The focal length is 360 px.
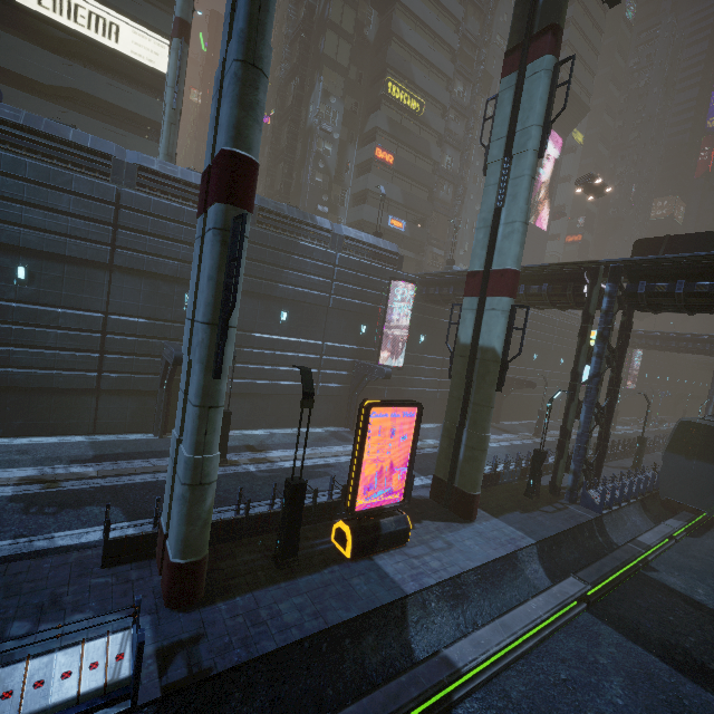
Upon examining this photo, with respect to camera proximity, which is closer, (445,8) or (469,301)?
(469,301)

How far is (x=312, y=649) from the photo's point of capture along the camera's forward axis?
8008 mm

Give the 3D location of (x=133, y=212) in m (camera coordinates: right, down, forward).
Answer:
(-10.70, -6.91, 17.08)

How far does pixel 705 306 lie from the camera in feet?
49.5

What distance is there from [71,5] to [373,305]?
88.7 ft

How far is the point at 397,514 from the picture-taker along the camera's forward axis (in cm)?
1230

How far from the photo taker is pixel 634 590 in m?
13.4

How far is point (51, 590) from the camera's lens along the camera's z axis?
322 inches

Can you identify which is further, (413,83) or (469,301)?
(413,83)

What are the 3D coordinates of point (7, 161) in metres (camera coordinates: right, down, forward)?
(-14.15, -7.92, 14.45)

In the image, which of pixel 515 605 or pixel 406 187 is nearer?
pixel 515 605

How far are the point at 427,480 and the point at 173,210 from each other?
61.6ft

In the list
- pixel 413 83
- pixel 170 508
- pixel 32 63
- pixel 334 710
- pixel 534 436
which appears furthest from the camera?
pixel 413 83

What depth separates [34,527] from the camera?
33.6 ft

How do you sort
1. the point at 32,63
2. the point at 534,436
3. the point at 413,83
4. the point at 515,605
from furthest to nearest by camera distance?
the point at 413,83, the point at 534,436, the point at 32,63, the point at 515,605

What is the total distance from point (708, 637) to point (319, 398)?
20086mm

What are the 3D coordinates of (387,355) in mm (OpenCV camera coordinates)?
(2342, -128, 27250)

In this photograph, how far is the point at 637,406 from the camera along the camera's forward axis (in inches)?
2375

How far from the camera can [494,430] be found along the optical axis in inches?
1293

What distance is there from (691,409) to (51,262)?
107199 millimetres

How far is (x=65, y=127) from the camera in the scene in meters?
16.0

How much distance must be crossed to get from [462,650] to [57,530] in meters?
11.5

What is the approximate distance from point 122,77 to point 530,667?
39.6 metres
